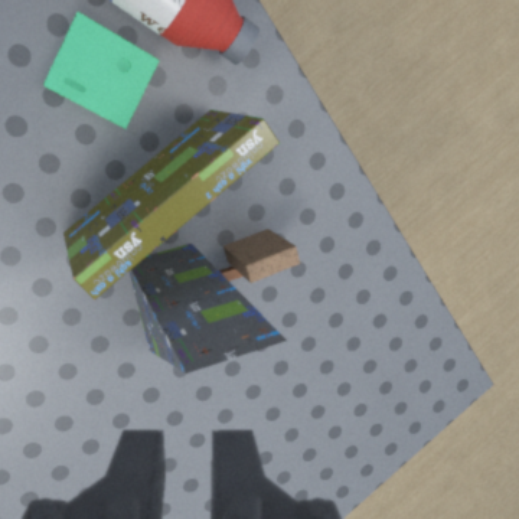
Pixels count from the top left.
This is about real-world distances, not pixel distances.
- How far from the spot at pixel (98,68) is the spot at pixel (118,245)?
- 5.6 in
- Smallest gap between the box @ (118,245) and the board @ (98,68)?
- 1.2 in
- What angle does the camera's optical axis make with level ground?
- 63 deg
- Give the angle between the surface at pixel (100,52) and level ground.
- 0 deg
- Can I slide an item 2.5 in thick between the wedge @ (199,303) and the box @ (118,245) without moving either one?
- no
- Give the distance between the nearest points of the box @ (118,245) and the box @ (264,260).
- 2.9 in
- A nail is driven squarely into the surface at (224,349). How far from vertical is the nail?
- 90 deg
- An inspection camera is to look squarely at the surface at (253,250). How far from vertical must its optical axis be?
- 90 deg
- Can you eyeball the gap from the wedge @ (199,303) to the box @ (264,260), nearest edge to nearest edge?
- 1.0 in
